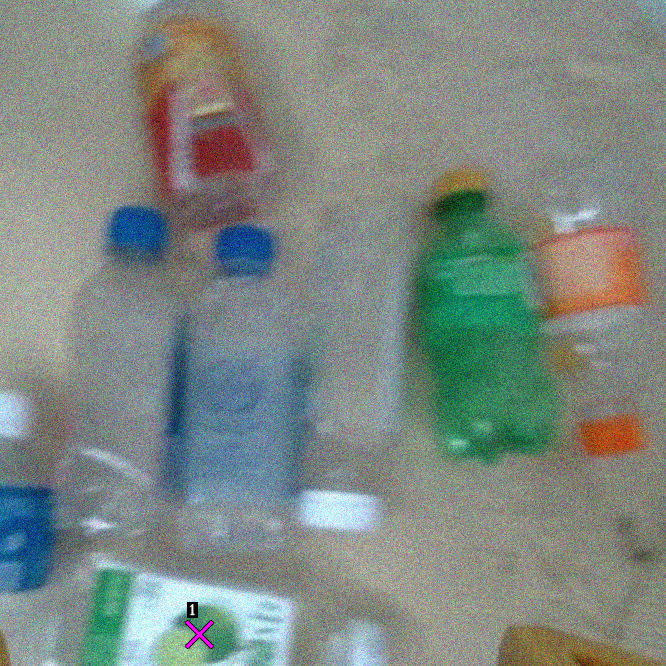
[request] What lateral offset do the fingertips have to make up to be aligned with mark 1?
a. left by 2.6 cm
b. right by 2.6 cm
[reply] a
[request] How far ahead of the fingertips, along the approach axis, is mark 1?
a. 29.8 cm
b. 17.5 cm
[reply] b
